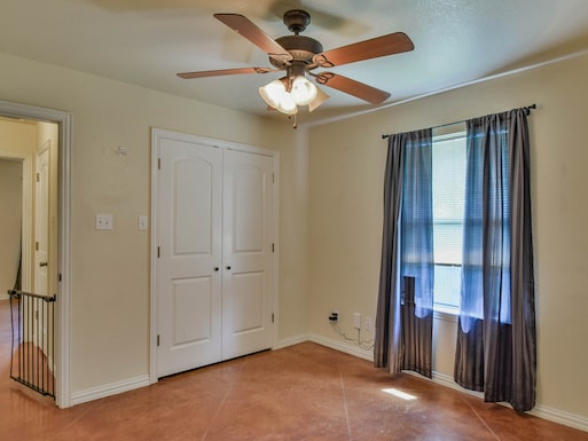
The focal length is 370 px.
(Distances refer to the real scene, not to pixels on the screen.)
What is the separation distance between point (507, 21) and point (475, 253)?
61.2 inches

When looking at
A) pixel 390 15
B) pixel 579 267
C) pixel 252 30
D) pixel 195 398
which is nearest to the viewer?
pixel 252 30

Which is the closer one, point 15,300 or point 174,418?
point 174,418

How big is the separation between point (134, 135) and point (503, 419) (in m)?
3.44

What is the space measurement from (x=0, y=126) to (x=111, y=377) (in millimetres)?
3570

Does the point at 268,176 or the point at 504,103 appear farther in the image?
the point at 268,176

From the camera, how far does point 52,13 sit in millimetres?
1974

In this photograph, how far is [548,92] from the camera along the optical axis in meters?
2.48

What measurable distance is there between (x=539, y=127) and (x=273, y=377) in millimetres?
2832

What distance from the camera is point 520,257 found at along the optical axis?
8.12ft

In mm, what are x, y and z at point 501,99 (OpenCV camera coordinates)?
(1548, -904, 2706)

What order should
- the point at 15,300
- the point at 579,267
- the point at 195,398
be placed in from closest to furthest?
the point at 579,267, the point at 195,398, the point at 15,300

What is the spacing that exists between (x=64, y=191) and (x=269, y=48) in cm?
193

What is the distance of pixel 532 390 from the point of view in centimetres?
247

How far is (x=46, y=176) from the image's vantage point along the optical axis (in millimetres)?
3640

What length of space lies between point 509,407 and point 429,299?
3.00 ft

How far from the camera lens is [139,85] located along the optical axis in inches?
118

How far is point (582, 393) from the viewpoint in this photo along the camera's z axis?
2304 mm

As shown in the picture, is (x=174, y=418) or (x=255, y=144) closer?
(x=174, y=418)

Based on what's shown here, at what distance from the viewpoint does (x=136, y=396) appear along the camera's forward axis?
9.29ft

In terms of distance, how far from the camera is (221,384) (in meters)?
3.05

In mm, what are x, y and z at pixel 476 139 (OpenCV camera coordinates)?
(1390, -619, 2768)

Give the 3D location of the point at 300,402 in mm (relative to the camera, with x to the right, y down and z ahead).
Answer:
(53, 1354, 2717)
